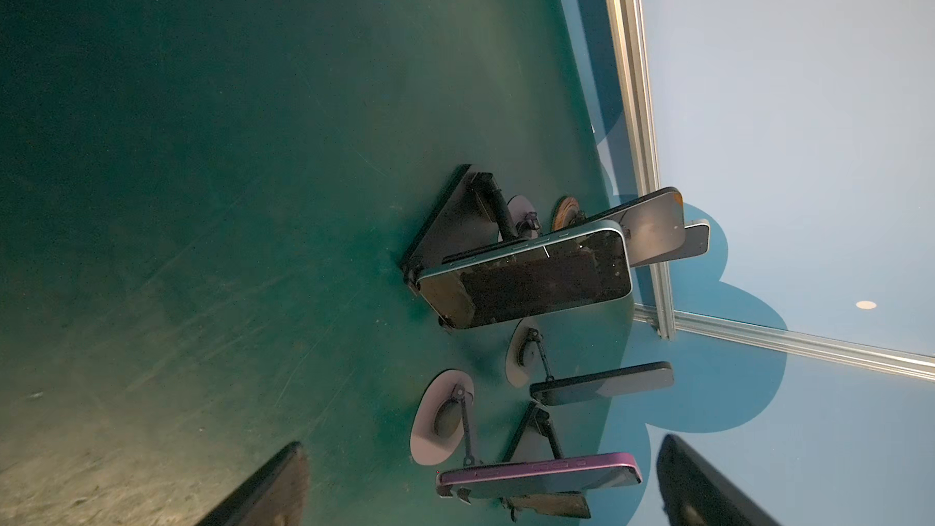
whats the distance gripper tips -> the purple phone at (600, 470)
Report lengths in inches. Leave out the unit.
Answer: 7.2
